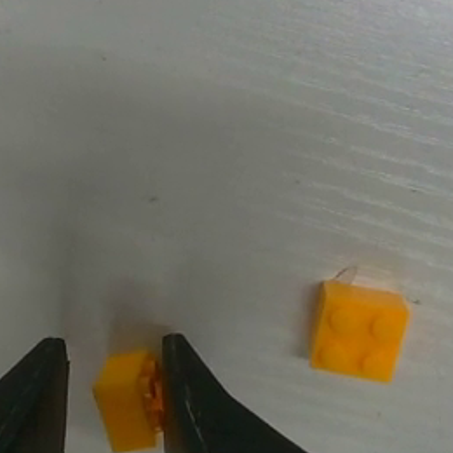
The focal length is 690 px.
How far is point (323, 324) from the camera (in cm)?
13.6
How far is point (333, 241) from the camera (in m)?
0.139
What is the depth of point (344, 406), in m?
0.149
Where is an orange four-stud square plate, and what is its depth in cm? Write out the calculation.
Position in the image: (356, 331)
Edge pixels: (312, 320), (403, 339)
Size in pixels = sqrt((403 - 312)^2 + (339 - 320)^2) = 93 px
Physical size: about 1.8 cm
Distance from the camera = focal length * physical size / size in pixels = 690 * 1.8 / 93 = 13.4 cm
